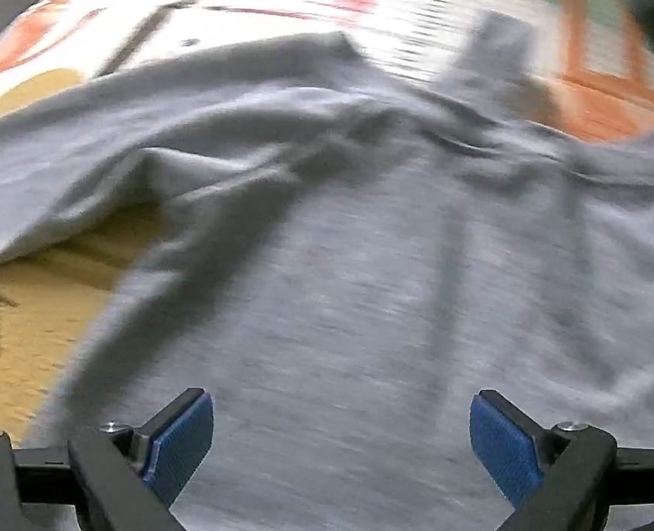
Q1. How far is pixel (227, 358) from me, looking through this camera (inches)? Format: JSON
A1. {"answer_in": 11.4}

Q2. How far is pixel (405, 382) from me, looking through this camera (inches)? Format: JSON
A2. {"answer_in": 11.2}

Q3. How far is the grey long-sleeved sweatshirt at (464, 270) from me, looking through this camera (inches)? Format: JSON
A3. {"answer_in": 12.5}

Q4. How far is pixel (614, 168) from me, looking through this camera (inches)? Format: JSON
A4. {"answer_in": 13.9}

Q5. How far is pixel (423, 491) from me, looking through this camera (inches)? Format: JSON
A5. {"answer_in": 10.1}

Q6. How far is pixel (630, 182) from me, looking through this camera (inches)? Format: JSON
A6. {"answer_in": 13.7}

